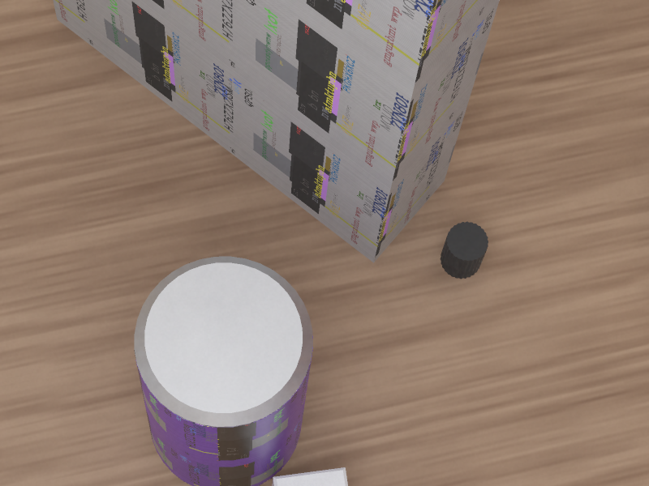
[INFO] sensor-to-cap seen at (464,249) distance: 714 millimeters
[INFO] less depth (the can seen at (224,370) vs pixel (317,381)): the can seen at (224,370)
[INFO] distant one of pixel (401,202), pixel (242,402): pixel (401,202)
[INFO] measured distance the can seen at (224,370) to the cap seen at (464,249): 167 millimeters
[INFO] distance from camera to pixel (207,264): 601 millimeters
